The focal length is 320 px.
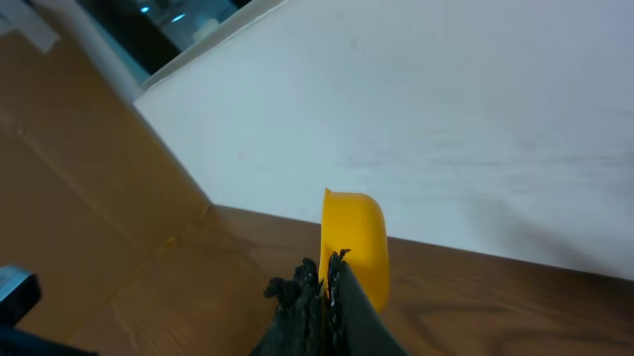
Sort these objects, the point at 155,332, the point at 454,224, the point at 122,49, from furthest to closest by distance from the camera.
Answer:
the point at 122,49 → the point at 155,332 → the point at 454,224

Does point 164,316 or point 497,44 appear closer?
point 497,44

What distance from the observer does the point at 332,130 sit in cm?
41.7

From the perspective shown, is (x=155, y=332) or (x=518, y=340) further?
(x=155, y=332)

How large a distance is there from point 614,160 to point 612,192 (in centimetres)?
3.2

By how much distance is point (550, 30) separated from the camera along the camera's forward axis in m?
0.22

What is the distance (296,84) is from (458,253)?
299 mm

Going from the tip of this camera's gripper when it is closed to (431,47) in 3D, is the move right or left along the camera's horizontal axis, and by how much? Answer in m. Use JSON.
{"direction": "right", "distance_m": 0.100}

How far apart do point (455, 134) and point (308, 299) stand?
281 mm

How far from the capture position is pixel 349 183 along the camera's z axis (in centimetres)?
46.7

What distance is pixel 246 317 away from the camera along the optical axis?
1.649ft

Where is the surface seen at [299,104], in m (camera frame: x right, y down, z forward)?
(-0.019, -0.094, 0.424)

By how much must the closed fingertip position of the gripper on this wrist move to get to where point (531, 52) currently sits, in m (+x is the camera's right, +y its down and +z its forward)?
(0.158, -0.124, 0.136)

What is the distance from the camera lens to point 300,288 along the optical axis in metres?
0.08

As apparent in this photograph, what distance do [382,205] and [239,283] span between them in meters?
0.31

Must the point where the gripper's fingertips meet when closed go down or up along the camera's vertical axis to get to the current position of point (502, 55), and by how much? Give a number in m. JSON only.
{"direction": "up", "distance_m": 0.127}

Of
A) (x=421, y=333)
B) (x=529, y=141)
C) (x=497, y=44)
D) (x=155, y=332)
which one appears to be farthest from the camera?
(x=155, y=332)

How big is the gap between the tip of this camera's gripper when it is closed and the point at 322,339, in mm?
34

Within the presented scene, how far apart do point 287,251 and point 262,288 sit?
0.267ft

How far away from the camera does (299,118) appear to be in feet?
1.45

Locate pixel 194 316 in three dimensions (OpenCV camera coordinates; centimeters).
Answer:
(-21.2, 25.1, 56.7)

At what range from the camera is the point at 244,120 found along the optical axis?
53.7 cm

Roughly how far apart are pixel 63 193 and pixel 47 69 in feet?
0.91

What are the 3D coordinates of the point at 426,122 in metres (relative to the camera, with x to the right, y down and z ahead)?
(0.113, -0.054, 0.323)

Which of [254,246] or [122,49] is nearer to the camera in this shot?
[254,246]

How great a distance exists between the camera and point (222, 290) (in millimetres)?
590

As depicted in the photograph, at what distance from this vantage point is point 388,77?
0.32 metres
